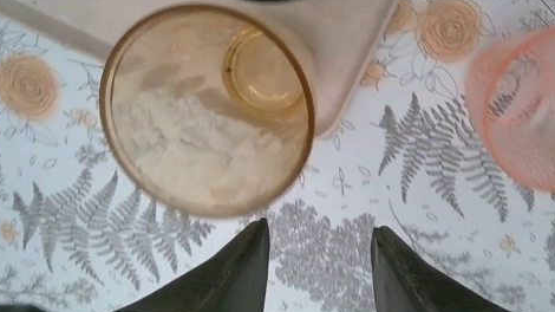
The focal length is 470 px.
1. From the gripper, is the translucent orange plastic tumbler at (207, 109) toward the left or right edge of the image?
Left.
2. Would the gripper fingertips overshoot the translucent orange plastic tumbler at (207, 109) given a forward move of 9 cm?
Yes.
